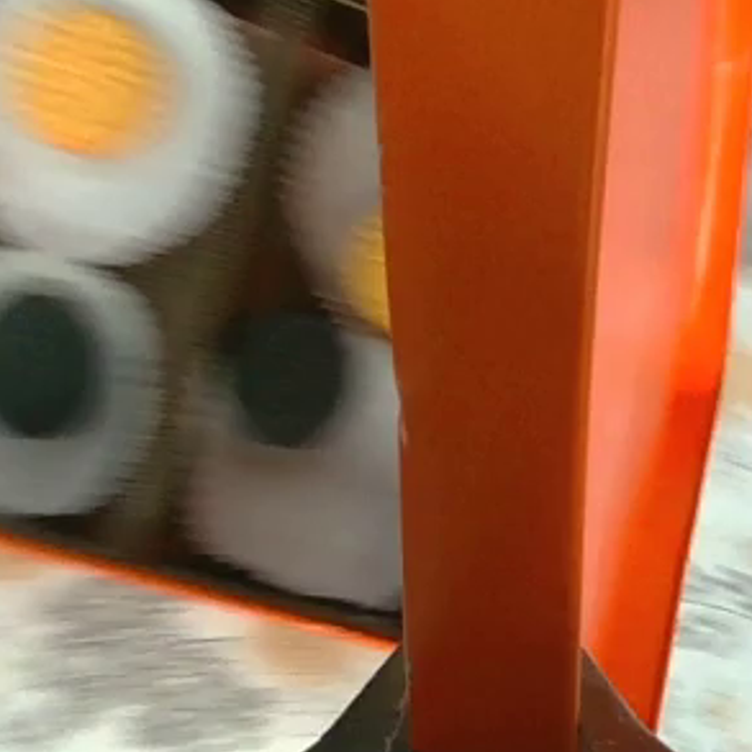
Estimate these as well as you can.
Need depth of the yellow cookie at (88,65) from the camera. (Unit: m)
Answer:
0.36
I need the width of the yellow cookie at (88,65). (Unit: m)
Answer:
0.05
